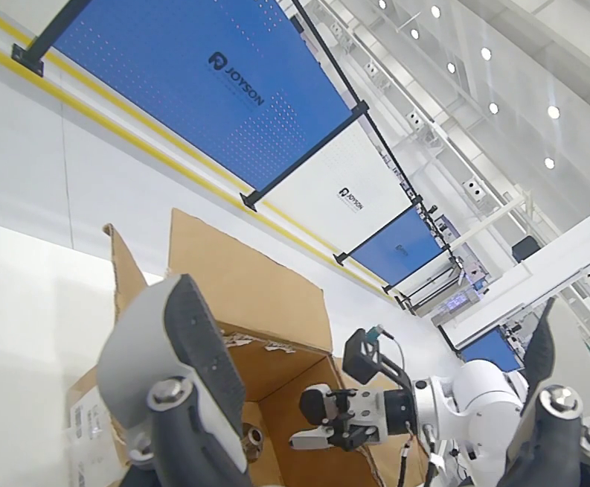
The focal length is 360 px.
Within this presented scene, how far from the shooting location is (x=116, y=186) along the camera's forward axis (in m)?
1.841

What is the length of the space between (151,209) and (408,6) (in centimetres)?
931.2

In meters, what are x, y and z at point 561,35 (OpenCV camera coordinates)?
(4.995, -4.071, 6.176)

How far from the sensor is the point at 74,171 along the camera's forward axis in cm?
168.5

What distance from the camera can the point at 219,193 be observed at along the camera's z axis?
8.740ft

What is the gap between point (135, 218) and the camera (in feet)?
5.860

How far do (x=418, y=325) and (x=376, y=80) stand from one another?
549.8 cm

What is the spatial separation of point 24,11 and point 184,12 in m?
0.663

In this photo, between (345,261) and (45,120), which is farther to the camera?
(345,261)

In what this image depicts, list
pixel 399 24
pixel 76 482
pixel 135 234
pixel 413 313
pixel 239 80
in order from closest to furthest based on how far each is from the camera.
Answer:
pixel 76 482 → pixel 135 234 → pixel 239 80 → pixel 413 313 → pixel 399 24

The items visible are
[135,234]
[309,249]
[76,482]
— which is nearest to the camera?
[76,482]

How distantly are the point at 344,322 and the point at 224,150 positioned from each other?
1652 millimetres

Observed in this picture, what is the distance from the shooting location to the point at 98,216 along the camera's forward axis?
5.306 ft

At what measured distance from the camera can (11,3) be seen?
5.770ft

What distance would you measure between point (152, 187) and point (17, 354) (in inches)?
69.49

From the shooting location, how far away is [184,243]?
419mm

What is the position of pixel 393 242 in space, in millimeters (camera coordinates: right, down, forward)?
(1129, -23, 4038)

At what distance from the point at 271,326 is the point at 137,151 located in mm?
1975

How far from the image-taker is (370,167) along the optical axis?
306.2 cm

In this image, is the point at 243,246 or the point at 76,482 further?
the point at 243,246

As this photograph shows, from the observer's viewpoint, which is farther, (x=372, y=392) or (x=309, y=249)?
(x=309, y=249)

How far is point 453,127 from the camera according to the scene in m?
7.932

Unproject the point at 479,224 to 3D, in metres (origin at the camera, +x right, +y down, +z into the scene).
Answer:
(3.847, -0.444, 7.003)
